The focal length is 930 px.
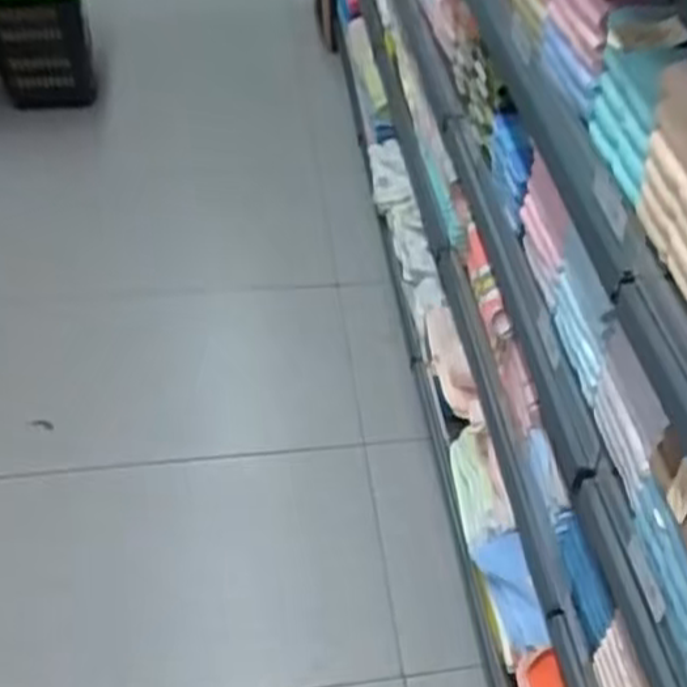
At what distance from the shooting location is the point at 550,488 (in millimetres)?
1405

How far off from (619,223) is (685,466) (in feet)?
0.83

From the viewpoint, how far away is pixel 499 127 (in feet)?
5.61

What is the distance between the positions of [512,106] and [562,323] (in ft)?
1.66

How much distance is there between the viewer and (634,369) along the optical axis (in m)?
1.04

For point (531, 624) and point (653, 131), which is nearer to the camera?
point (653, 131)

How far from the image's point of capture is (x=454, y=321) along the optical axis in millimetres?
2227

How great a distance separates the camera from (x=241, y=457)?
2.48m

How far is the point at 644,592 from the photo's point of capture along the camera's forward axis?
950mm

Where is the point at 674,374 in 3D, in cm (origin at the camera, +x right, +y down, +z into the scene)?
(32.5, 2.9, 88.4)

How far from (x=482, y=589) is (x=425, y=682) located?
26.9cm

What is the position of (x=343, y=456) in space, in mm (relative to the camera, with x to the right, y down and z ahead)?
(3, 296, 2426)

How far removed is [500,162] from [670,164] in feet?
2.52

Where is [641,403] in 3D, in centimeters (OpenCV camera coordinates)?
(33.3, 6.5, 100.5)

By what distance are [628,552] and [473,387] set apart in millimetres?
1041

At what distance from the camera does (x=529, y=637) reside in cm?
152.3

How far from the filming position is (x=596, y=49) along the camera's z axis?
1125 mm

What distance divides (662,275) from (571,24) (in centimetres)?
41.6

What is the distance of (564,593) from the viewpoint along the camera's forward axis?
1308 millimetres
